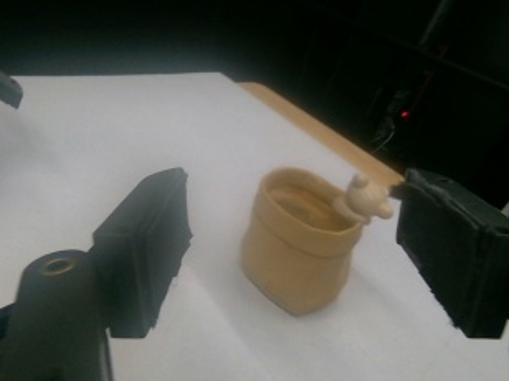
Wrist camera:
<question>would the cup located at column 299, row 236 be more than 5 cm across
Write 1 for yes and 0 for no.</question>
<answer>1</answer>
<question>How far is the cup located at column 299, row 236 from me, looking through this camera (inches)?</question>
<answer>about 8.9 in</answer>
